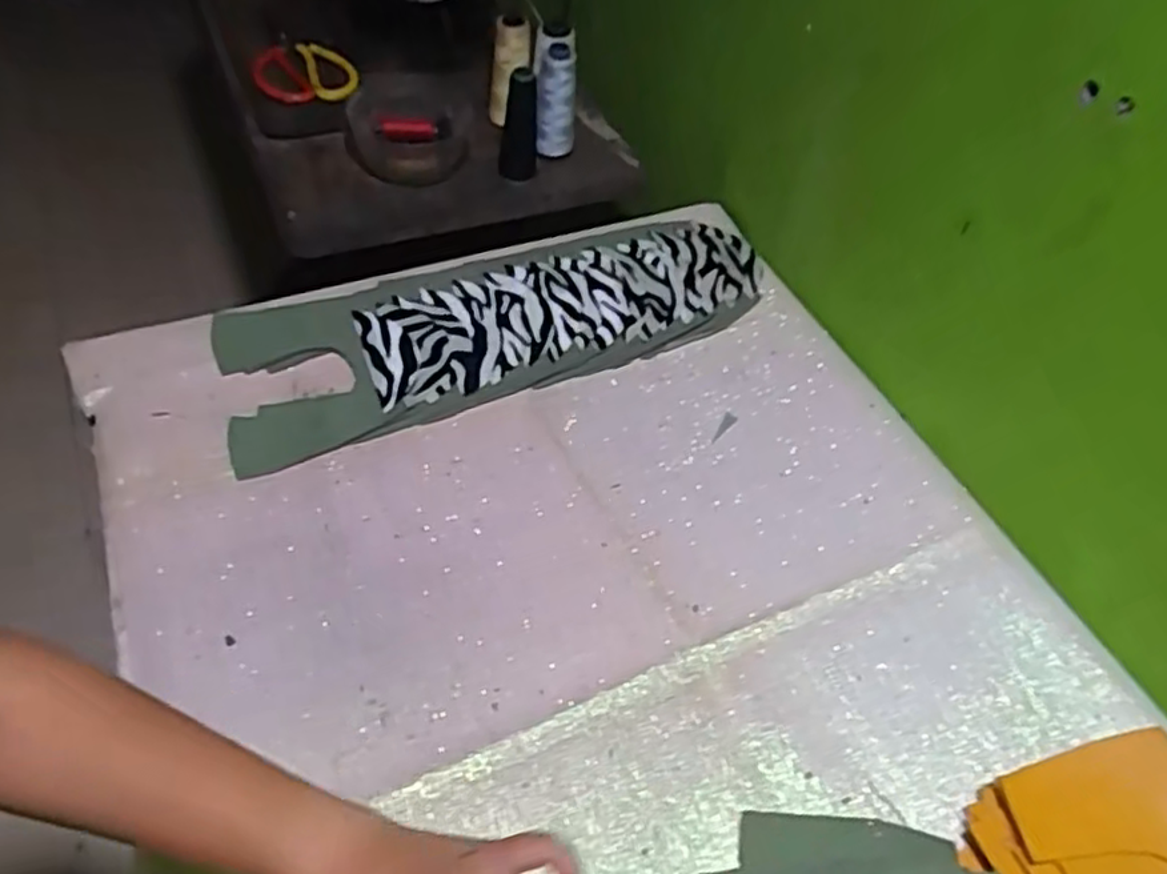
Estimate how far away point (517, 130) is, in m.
0.831
